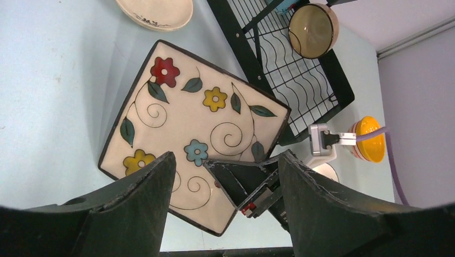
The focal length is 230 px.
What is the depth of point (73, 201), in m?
0.079
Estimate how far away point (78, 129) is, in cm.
33.4
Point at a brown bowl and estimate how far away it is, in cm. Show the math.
Location: (313, 24)
Endpoints: (288, 31), (338, 31)
Apparent size = 338 - 288 = 50 px
True size ≈ 12.7 cm
Distance from the camera = focal length · true size / apparent size = 230 · 12.7 / 50 = 58.4 cm
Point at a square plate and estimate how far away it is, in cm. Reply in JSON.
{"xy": [195, 113], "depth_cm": 33.0}
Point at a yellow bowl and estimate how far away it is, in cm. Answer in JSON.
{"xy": [368, 151], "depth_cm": 60.1}
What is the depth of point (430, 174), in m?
0.737
